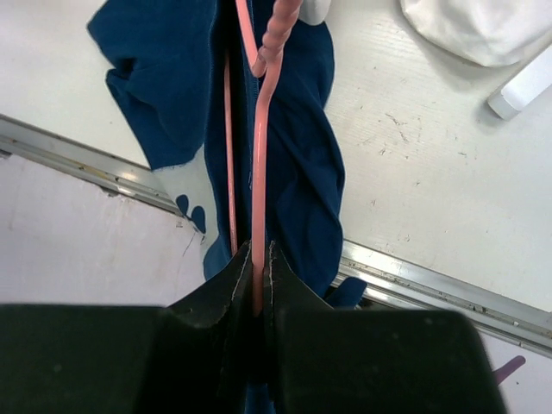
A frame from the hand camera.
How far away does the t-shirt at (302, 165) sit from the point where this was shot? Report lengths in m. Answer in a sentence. The t-shirt at (302, 165) is at a depth of 0.347 meters.
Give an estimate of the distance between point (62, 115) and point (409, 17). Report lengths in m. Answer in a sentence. The distance from point (62, 115) to point (409, 17) is 0.421 meters.
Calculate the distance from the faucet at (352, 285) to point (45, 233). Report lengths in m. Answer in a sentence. There isn't a faucet in this view.
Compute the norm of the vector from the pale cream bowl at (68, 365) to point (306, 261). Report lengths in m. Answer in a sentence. I don't see a pale cream bowl.
